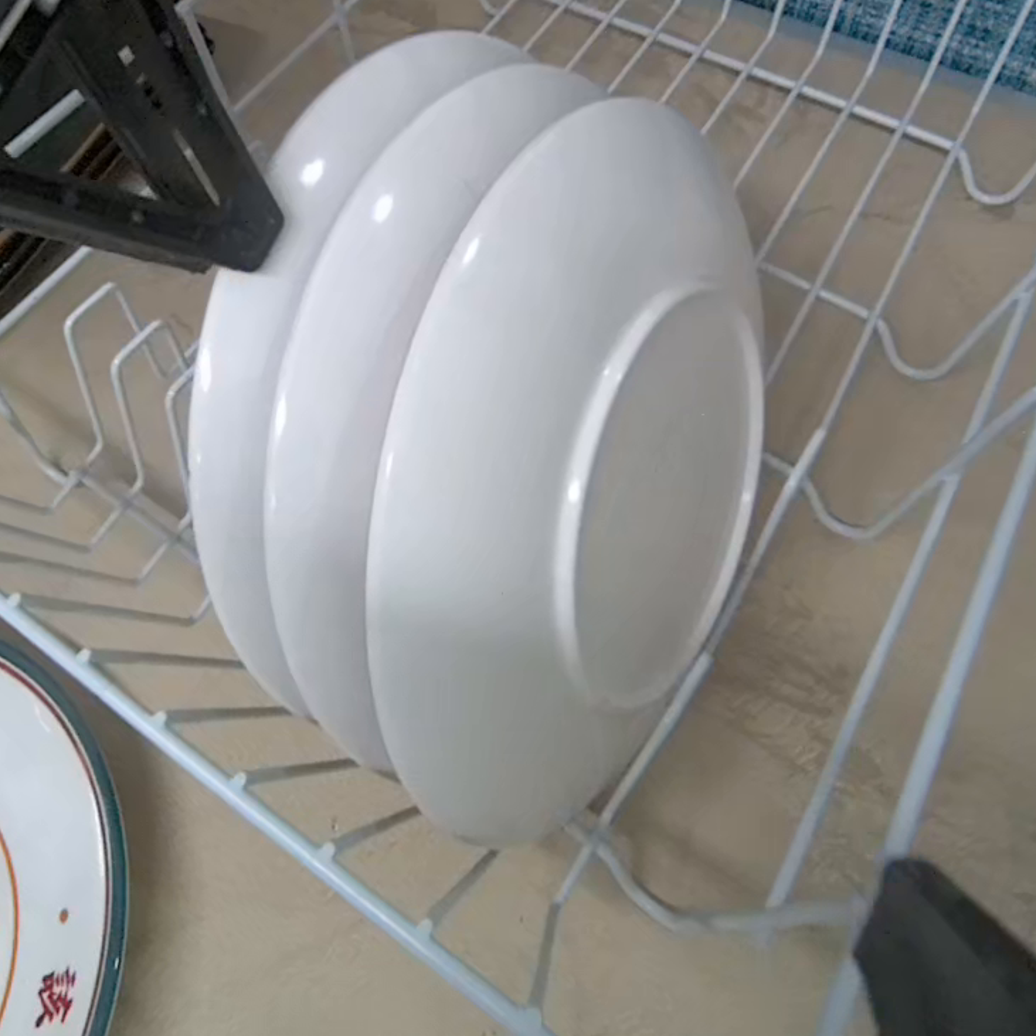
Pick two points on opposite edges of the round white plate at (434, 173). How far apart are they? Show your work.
Physical size ≈ 14.6 cm
Edge pixels: (297, 683), (490, 72)
Size in pixels = √((490 - 297)² + (683 - 72)²) = 641 px
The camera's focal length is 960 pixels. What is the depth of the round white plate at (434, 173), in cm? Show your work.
Depth = focal length × physical size / size in pixels = 960 × 14.6 / 641 = 21.9 cm
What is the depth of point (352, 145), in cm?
22.7
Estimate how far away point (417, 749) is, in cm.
22.2
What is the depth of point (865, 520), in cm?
36.6
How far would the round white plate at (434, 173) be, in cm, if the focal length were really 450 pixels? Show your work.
Depth = focal length × physical size / size in pixels = 450 × 14.6 / 641 = 10.2 cm
